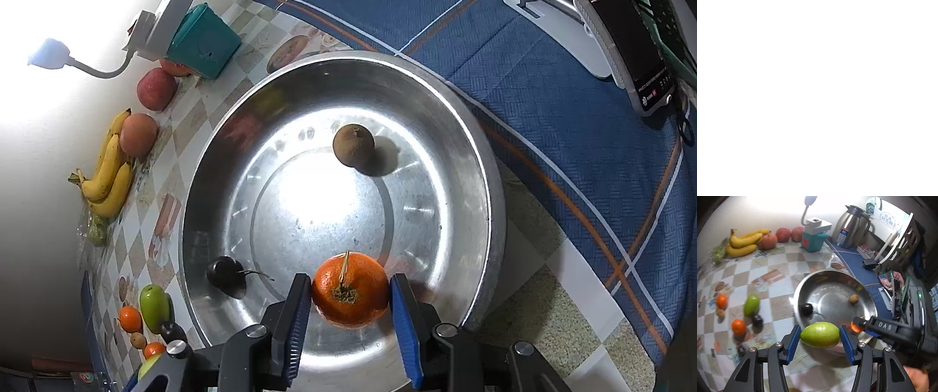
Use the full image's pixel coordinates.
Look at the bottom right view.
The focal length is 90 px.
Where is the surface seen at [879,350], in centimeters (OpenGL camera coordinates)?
(5.9, -4.8, -6.7)

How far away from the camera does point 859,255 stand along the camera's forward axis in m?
0.459

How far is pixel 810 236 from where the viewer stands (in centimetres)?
27.6

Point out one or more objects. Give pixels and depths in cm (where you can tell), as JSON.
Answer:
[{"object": "teal box", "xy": [813, 241], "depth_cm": 29.7}, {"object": "mandarin", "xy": [855, 327], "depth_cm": 19.1}, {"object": "small brown fruit", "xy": [721, 312]}, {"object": "steel bowl", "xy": [870, 296], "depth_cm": 26.0}, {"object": "steel flask", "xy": [851, 228], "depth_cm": 34.9}, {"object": "green oval fruit", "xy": [819, 334], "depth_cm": 10.7}]

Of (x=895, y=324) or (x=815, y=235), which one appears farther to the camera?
(x=815, y=235)

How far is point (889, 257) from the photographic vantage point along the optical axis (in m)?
0.338

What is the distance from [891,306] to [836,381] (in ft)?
1.085

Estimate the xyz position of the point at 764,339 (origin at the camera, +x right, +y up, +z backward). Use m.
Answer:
(-0.117, -0.079, -0.163)

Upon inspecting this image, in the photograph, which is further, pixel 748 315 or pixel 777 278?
pixel 777 278

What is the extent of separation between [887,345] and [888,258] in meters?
0.409

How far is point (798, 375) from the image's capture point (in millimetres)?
143

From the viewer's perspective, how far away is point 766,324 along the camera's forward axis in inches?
7.05

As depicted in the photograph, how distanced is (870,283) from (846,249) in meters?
0.250

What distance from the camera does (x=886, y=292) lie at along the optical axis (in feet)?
1.095

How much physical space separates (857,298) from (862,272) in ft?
0.609

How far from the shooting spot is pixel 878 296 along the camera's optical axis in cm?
32.4

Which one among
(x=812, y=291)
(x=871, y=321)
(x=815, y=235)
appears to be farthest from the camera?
(x=815, y=235)

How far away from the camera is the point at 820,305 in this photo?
0.236 m
